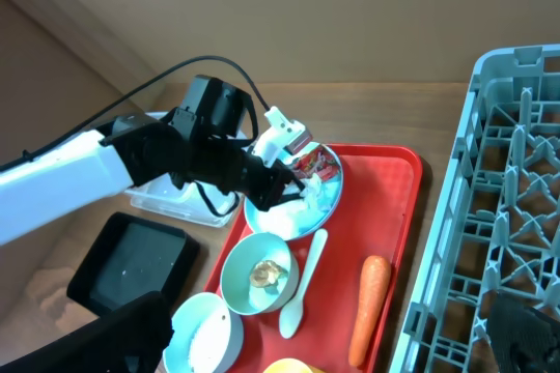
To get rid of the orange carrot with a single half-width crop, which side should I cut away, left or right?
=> right
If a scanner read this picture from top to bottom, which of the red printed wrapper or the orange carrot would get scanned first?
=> the red printed wrapper
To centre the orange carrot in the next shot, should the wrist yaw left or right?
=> right
